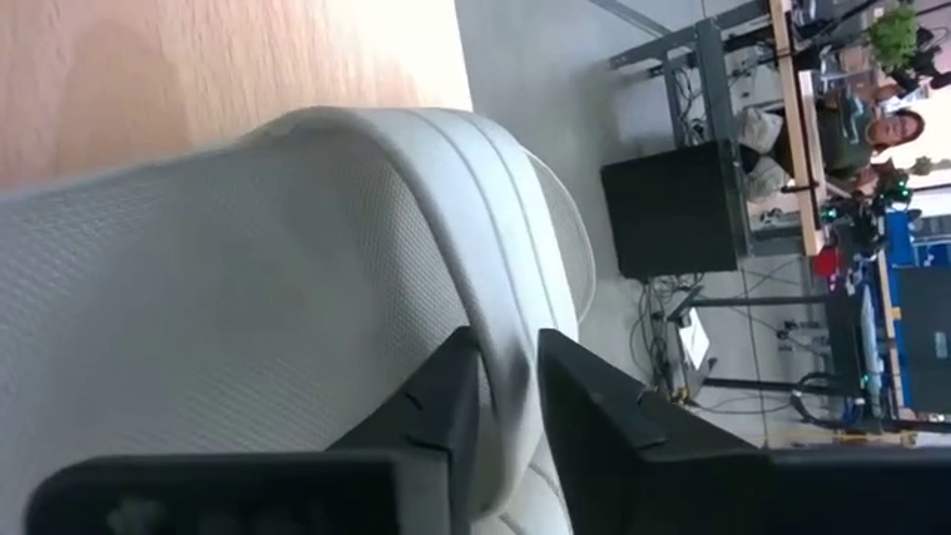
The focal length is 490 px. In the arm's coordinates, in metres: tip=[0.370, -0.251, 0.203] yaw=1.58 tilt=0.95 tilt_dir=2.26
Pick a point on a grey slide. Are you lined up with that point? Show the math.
Grey slide: pixel (511, 320)
Spot straight below the gripper: (417, 346)
Gap right in the image ≈ -0.007 m (measured in the arm's xy plane; from this camera angle, the point appears right of the landing spot)
Gap up in the image ≈ 0.005 m
Image right, in the arm's axes = (cos(yaw), sin(yaw)) = (cos(1.58), sin(1.58)) = (-0.009, 1.000)
Image up, in the arm's axes = (-sin(yaw), cos(yaw)) = (-1.000, -0.009)
Move = gap right × image right + gap up × image up = -0.007 × (-0.009, 1.000) + 0.005 × (-1.000, -0.009) = (-0.005, -0.007) m
Goal = tip + move = (0.370, -0.251) + (-0.005, -0.007) = (0.365, -0.258) m
Distance to move = √((-0.005)² + (-0.007)²) = 0.009 m
Lined up (within 0.02 m)? 0.009 < 0.02, so yes
